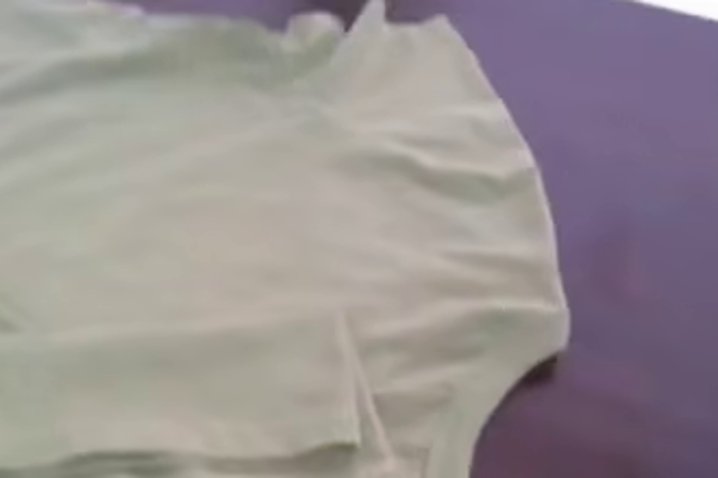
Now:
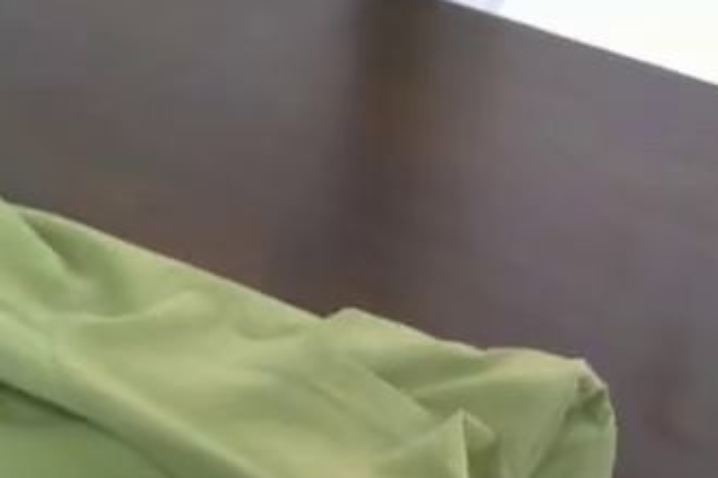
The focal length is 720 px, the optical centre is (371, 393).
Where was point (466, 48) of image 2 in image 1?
out of view
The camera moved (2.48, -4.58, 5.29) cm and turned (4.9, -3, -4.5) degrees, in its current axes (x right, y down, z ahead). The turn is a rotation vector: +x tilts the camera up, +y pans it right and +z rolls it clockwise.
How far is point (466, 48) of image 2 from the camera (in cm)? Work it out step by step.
Same point in image 1: out of view, so can't triangulate
Depth ≈ 53.8 cm
